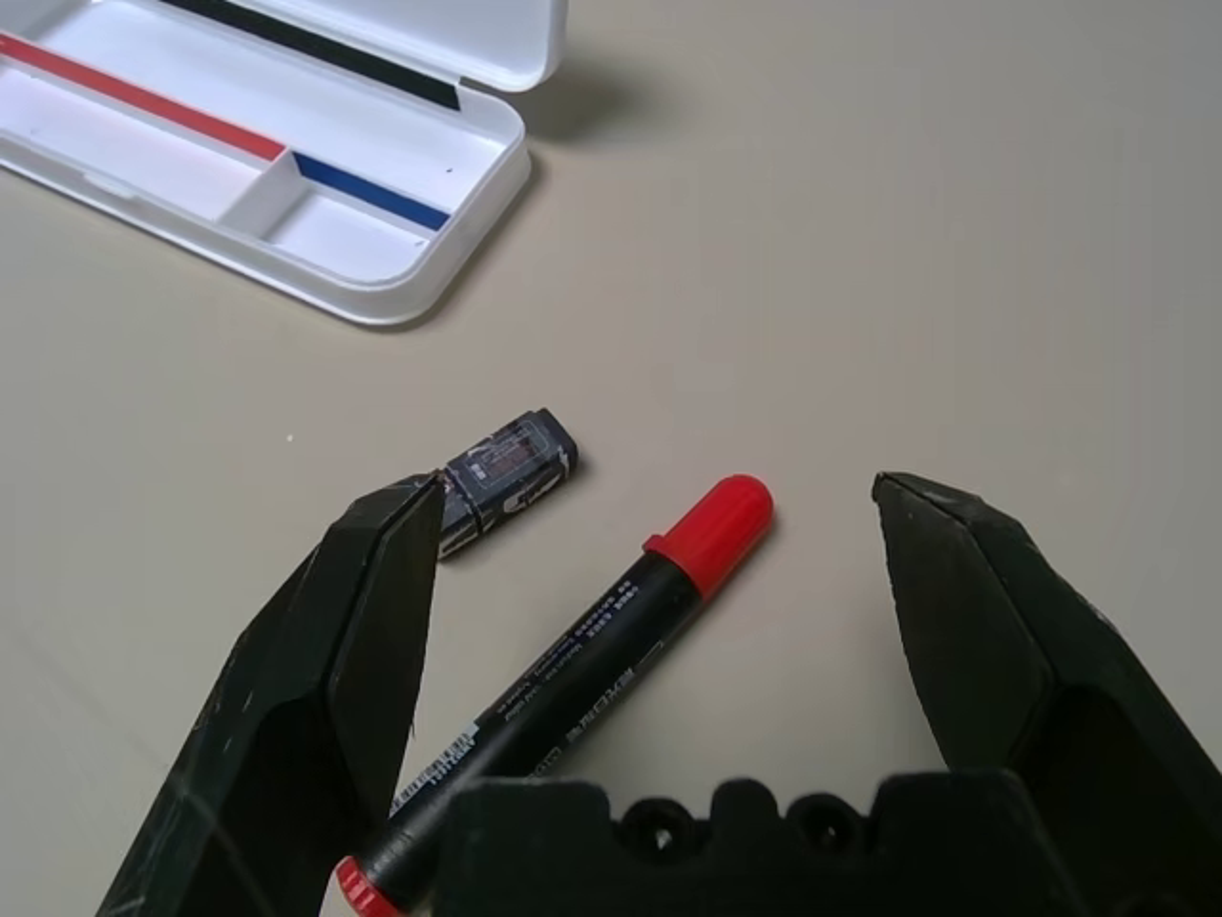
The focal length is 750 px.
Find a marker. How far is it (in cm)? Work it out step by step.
Position in the image: (594, 652)
Edge pixels: (529, 666), (589, 725)
Size in pixels = √((589 − 529)² + (725 − 666)²) = 84 px
Actual size ≈ 1.8 cm
Depth = focal length × actual size ÷ size in pixels = 750 × 1.8 ÷ 84 = 16.1 cm
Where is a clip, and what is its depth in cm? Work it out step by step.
Position in the image: (506, 469)
Edge pixels: (473, 447), (515, 513)
Size in pixels = √((515 − 473)² + (513 − 447)²) = 78 px
Actual size ≈ 2.0 cm
Depth = focal length × actual size ÷ size in pixels = 750 × 2.0 ÷ 78 = 19.2 cm
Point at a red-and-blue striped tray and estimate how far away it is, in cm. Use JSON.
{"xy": [365, 237], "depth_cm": 22.9}
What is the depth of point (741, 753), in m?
0.164
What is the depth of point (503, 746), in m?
0.154
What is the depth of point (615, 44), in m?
0.272
